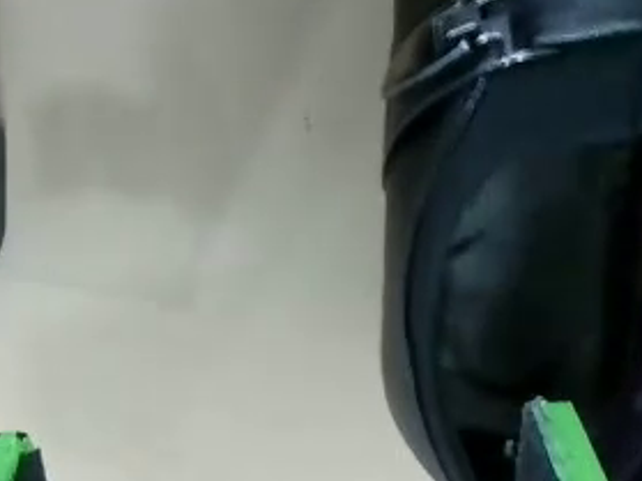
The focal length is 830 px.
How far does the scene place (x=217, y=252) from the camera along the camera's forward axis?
0.828 ft

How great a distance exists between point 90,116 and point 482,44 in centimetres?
13.0

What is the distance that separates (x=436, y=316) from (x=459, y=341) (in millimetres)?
12

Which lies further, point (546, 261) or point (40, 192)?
point (40, 192)

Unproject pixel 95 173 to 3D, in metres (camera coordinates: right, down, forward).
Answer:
(-0.067, -0.020, 0.243)

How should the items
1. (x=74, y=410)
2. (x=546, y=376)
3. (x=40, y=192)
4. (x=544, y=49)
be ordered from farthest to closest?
1. (x=74, y=410)
2. (x=40, y=192)
3. (x=546, y=376)
4. (x=544, y=49)

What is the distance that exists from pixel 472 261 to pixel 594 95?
0.04 m

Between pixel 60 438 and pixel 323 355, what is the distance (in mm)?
104

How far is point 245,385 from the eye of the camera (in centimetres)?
27.3

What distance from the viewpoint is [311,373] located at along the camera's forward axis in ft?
0.89

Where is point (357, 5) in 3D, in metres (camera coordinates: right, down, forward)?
(0.010, -0.063, 0.219)

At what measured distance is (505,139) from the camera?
147 mm

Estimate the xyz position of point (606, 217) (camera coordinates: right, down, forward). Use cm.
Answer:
(5.6, -0.5, 15.7)

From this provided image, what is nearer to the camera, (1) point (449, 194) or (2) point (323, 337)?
(1) point (449, 194)

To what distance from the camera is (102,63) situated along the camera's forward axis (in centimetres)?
22.9

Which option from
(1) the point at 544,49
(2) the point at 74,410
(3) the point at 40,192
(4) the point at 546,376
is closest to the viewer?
(1) the point at 544,49

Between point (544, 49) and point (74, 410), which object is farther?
point (74, 410)

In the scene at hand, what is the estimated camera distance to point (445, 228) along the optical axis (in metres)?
0.15

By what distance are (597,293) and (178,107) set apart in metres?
0.13

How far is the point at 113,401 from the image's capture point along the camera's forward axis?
0.917ft

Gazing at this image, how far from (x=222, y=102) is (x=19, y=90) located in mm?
61

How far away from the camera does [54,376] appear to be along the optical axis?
0.906 ft

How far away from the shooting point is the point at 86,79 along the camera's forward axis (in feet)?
0.76
